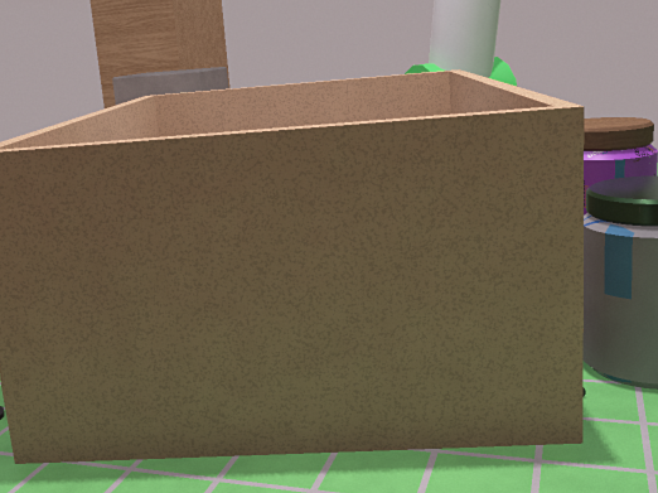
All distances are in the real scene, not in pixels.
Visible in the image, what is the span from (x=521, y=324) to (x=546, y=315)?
1.3 centimetres

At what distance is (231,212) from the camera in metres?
0.397

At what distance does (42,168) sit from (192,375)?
0.130 meters

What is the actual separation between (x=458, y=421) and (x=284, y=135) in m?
0.171

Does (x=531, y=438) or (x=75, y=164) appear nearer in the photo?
(x=75, y=164)

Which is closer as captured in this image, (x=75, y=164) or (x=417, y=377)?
(x=75, y=164)

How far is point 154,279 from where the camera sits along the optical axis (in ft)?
1.332

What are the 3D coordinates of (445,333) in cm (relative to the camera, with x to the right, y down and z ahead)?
(5.8, 4.3, 41.1)

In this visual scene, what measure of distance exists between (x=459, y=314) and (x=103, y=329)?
18.1 centimetres

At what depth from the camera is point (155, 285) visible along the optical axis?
0.407m

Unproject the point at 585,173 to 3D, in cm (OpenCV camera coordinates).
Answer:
(16.6, -4.8, 54.3)

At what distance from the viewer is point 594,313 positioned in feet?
1.607

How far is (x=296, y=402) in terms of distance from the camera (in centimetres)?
42.2

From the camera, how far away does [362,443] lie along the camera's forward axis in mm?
427

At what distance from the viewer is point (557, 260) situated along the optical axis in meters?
0.401

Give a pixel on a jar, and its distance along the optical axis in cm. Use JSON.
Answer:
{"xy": [657, 280], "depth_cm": 45.9}

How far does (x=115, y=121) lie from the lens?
0.630 meters
